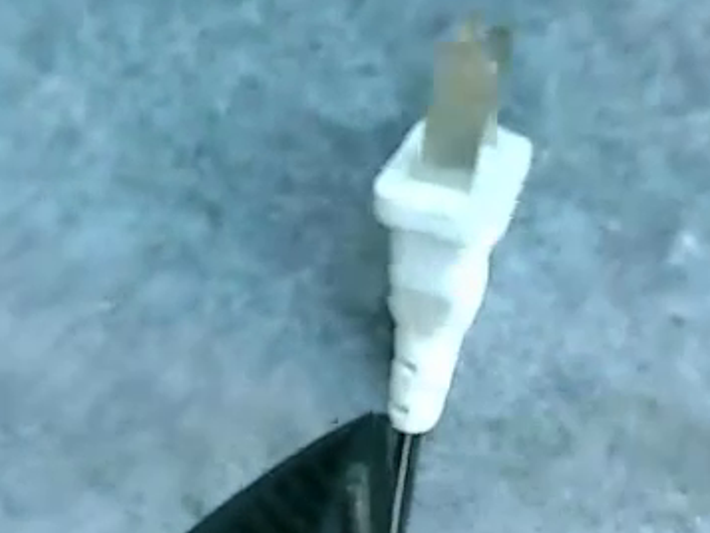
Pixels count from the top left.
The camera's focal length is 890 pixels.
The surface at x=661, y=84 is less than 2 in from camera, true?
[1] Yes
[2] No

2

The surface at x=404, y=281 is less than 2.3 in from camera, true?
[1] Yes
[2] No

2

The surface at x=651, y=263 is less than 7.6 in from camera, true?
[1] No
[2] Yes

2

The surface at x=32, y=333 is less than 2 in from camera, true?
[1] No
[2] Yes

1

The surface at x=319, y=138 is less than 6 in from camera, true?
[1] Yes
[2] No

1

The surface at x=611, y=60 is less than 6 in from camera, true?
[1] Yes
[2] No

1

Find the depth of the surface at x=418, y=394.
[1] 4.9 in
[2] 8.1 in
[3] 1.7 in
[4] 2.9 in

1

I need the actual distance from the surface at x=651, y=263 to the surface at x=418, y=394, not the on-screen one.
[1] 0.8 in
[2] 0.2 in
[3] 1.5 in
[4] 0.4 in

3

